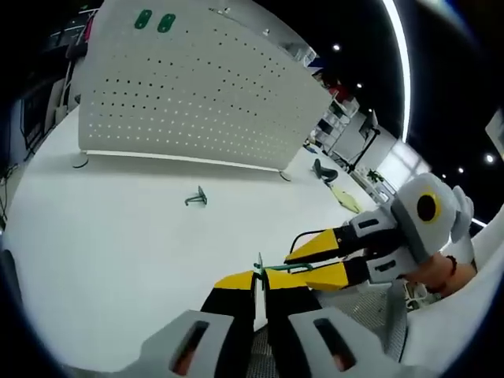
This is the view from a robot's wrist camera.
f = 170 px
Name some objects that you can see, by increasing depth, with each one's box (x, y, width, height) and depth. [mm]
yellow-green cloth: [332, 186, 31, 27]; 868 mm
green potted plant: [367, 169, 17, 14]; 3227 mm
white shelving rack: [317, 92, 42, 62]; 3844 mm

